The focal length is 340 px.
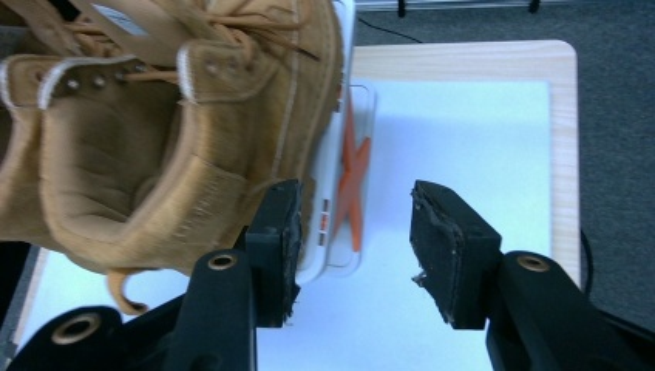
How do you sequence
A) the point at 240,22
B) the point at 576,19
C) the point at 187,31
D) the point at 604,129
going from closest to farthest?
1. the point at 187,31
2. the point at 240,22
3. the point at 604,129
4. the point at 576,19

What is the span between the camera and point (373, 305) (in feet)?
1.32

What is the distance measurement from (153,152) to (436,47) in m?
0.39

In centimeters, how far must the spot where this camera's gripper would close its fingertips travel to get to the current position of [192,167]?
7.0

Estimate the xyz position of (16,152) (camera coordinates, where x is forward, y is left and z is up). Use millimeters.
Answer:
(163, 152, 16)

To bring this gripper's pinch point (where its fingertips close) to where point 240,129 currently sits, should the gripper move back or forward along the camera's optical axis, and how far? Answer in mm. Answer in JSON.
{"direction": "forward", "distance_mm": 50}

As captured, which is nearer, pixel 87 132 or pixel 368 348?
pixel 87 132

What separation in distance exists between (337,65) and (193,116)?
14.2 centimetres

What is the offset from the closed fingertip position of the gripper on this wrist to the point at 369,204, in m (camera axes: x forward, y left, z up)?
(0.314, -0.046, -0.018)

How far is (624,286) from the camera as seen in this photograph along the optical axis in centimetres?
91.3

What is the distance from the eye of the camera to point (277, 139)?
0.677ft

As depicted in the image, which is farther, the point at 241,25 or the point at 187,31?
the point at 241,25

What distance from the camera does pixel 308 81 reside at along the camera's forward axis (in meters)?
0.23

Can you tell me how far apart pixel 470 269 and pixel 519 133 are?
395 mm

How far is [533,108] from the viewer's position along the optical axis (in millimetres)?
404

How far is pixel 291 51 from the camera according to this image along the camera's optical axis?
8.41 inches

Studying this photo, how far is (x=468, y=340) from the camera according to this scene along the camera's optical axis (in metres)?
0.37

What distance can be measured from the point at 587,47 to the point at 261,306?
1.36m

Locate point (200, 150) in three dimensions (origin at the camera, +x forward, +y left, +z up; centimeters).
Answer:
(13.9, 5.3, 1.4)

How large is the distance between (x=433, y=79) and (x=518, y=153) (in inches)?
5.64

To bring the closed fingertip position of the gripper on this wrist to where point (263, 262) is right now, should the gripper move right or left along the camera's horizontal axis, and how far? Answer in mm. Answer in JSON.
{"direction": "left", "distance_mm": 22}

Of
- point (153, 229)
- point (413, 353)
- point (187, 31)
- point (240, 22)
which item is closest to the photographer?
point (153, 229)

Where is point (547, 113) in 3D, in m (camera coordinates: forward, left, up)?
(0.400, -0.265, 0.086)

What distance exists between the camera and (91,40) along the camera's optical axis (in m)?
0.19

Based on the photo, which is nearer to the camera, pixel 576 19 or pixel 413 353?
pixel 413 353

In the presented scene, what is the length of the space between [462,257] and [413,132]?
14.95 inches

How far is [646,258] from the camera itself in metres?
0.91
